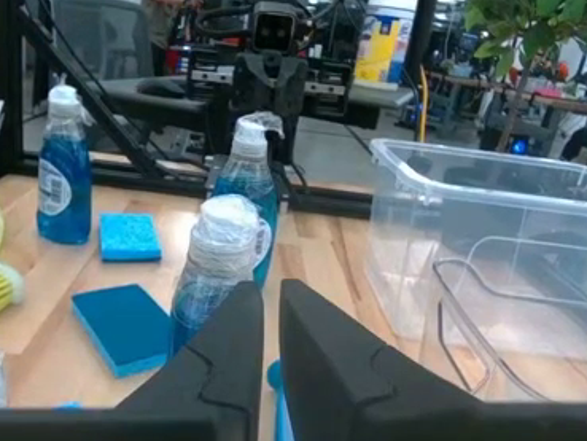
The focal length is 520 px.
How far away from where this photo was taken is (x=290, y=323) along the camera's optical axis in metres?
0.10

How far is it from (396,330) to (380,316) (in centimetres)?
2.6

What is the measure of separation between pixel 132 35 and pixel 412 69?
4.117 feet

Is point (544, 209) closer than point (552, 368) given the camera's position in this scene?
Yes

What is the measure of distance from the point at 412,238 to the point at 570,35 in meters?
0.33

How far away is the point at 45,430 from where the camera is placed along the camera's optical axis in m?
0.03

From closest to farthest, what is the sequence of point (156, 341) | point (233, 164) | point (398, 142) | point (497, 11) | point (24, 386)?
point (24, 386) → point (156, 341) → point (233, 164) → point (398, 142) → point (497, 11)

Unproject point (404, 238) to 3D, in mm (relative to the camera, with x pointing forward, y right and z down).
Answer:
(471, 96, 15)

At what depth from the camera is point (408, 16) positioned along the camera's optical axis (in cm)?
118.3

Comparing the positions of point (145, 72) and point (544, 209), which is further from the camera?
point (145, 72)

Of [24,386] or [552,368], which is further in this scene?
[552,368]

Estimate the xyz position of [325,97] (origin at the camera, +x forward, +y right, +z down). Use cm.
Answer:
(59.8, 3.4, -14.0)

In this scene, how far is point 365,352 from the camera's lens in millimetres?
74

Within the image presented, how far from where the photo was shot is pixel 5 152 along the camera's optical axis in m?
0.70

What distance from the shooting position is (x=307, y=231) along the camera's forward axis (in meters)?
0.69

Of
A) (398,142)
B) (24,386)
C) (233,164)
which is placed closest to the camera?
(24,386)

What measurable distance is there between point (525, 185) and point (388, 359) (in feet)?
1.92

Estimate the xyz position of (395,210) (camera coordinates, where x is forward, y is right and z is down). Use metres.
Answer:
(0.497, 0.093, -0.009)

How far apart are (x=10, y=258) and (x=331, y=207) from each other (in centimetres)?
45.2

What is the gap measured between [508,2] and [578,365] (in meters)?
0.40

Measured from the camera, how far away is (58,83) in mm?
669

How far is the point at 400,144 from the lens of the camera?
0.57 m

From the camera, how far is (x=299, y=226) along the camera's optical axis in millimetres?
706
